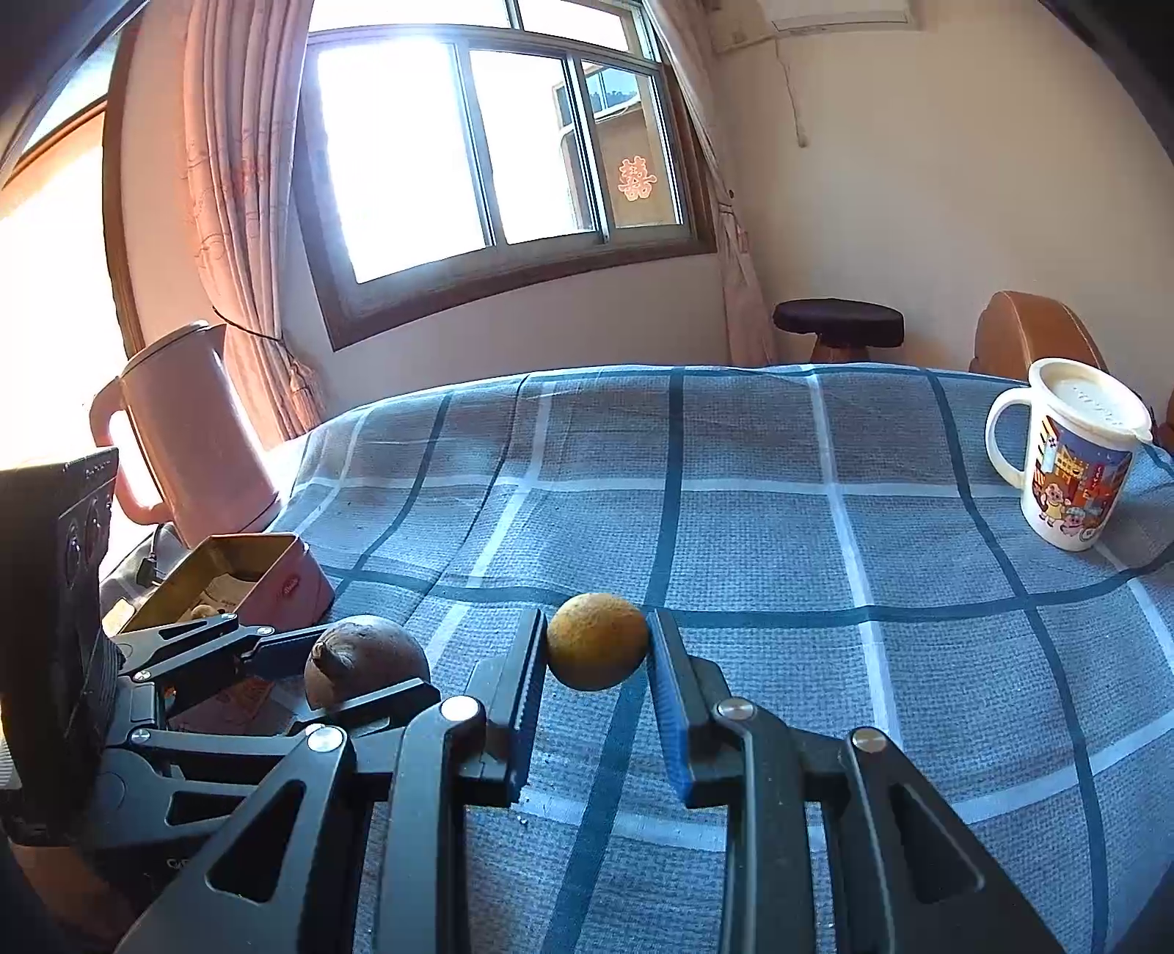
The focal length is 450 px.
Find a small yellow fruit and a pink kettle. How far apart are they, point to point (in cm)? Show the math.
Small yellow fruit: at (596, 637), depth ≈ 10.5 cm
Pink kettle: at (213, 501), depth ≈ 33.2 cm
Offset in the image plane ≈ 38.1 cm
Depth offset = 33.2 − 10.5 = 22.7 cm
Straight-line distance = √(offset in the image plane² + depth offset²) = √(38.1² + 22.7²) = 44.3 cm
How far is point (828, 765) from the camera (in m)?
0.063
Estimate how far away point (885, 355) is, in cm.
181.9
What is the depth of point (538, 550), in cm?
26.0
